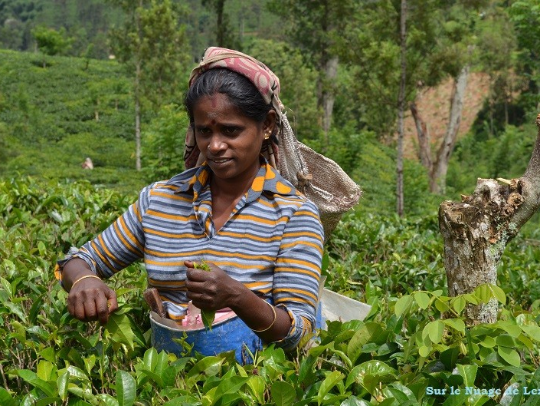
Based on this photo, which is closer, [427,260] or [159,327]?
[159,327]

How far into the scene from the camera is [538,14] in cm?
797

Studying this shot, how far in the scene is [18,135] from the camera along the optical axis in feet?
91.3

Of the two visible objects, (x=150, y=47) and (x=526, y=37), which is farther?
(x=150, y=47)

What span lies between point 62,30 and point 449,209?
50241mm

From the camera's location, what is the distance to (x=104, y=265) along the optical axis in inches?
85.5

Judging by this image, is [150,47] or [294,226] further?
[150,47]

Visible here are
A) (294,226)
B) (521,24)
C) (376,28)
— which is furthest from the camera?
(376,28)

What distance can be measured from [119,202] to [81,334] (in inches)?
92.9

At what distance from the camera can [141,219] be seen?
6.96ft

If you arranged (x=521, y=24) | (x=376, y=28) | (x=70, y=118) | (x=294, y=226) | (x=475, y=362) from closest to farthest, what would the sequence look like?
(x=475, y=362) < (x=294, y=226) < (x=521, y=24) < (x=376, y=28) < (x=70, y=118)

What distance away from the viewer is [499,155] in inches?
988

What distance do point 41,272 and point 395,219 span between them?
10.8 feet

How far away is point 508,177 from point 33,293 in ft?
74.3

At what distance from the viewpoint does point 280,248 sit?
1.96 meters

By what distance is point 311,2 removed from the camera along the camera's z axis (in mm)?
17663

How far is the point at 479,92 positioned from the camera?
39.6 m

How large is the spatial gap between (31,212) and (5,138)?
22.1m

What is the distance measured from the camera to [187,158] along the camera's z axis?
2.35m

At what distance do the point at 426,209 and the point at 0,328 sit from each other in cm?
1413

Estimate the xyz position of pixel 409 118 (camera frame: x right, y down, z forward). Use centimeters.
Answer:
(821, -496, 3952)

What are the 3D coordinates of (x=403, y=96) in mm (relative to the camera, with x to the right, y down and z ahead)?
(2185, -1746, 10998)

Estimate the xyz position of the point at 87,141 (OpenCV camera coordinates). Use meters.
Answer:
(-7.70, -2.59, 28.25)
